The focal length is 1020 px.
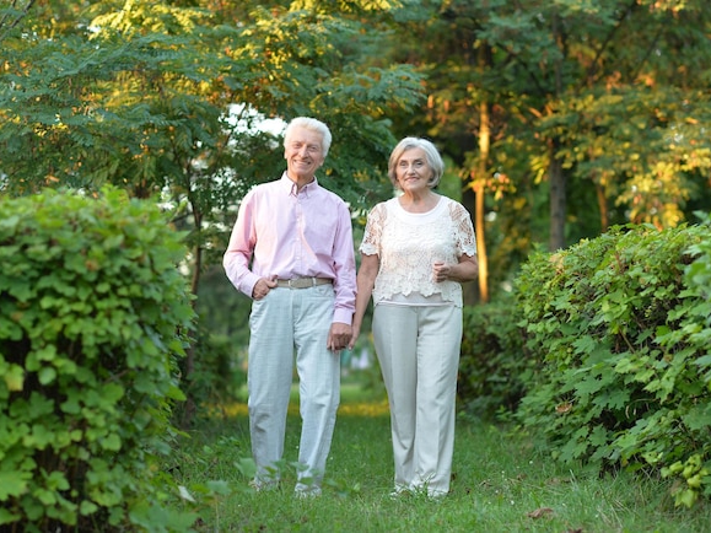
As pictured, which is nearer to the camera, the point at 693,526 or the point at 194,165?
the point at 693,526

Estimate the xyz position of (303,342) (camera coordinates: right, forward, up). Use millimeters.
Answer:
(-283, 5606, -414)

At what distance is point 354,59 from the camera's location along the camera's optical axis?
1130 cm

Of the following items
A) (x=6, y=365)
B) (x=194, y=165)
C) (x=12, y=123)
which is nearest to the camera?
(x=6, y=365)

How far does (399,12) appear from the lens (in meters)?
11.9

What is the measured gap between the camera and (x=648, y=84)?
50.4 ft

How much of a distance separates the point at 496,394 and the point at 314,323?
17.1 feet

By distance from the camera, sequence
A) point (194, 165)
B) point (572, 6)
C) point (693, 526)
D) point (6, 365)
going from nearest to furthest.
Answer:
point (6, 365) < point (693, 526) < point (194, 165) < point (572, 6)

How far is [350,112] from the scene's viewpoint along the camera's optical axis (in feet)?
31.0

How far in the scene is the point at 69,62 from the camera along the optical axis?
22.5 feet

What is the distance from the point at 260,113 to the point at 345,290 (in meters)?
4.16

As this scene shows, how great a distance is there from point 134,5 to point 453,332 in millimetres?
4584

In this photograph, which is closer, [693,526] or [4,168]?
[693,526]

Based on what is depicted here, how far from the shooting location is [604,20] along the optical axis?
13.0 metres

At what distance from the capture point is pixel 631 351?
536cm

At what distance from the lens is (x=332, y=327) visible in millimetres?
5614

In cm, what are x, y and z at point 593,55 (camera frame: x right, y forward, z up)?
(355, 1524, 314)

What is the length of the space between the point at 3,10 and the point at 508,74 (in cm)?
926

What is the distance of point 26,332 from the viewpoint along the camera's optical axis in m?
3.51

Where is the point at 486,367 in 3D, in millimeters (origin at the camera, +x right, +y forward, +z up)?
(1404, 10919, -1082)

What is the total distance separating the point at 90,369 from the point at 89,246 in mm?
456

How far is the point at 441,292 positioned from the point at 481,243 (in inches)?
396

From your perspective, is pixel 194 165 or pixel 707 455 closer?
pixel 707 455
